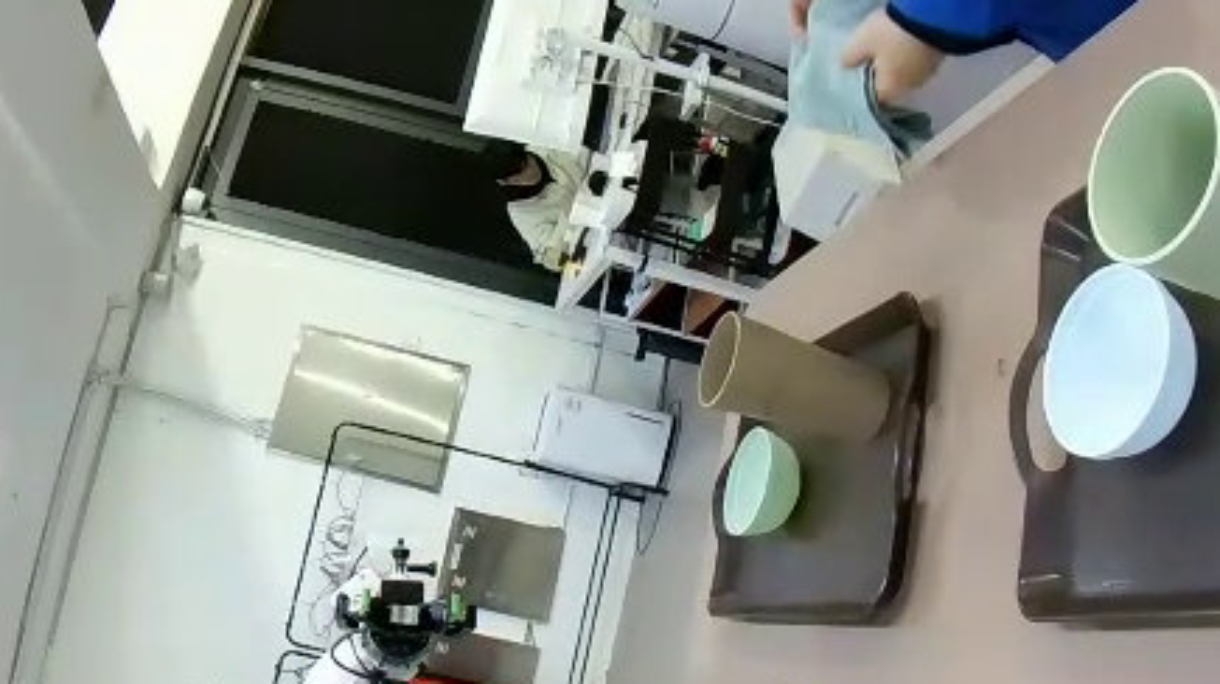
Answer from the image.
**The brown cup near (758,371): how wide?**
7.5 cm

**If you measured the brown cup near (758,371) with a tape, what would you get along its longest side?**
17.2 cm

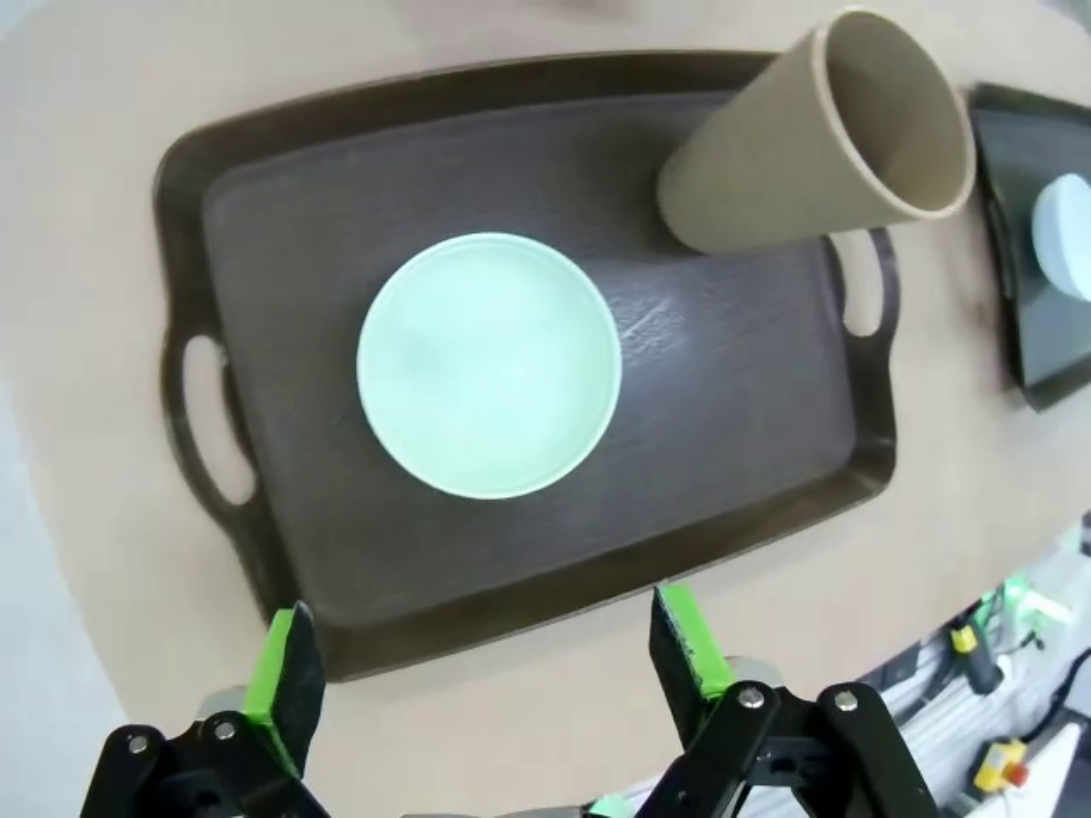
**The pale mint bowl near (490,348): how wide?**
11.6 cm

